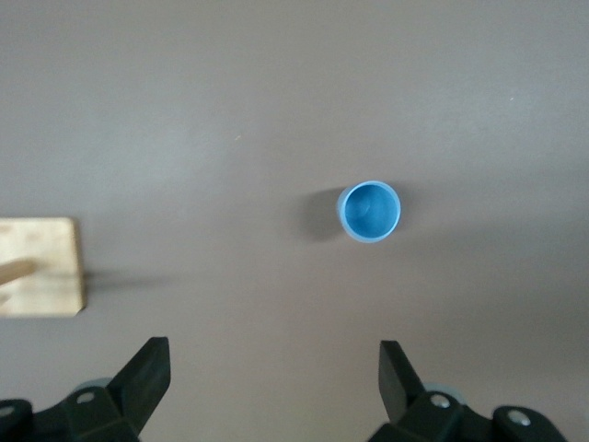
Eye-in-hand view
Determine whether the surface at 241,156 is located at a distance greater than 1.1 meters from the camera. No.
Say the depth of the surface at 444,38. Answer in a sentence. The camera is separated from the surface at 444,38 by 0.539 meters.
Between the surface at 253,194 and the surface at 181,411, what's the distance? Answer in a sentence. From the surface at 253,194 to the surface at 181,411 it is 0.406 meters.
